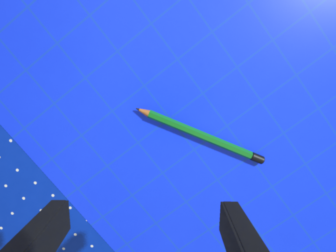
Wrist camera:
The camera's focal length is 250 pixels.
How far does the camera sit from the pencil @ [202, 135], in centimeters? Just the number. 22.9
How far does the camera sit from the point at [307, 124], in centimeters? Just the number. 23.4
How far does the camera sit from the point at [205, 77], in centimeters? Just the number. 22.7
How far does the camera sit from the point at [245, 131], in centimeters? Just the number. 23.5
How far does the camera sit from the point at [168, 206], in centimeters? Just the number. 25.0
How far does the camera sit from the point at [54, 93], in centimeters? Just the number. 23.0
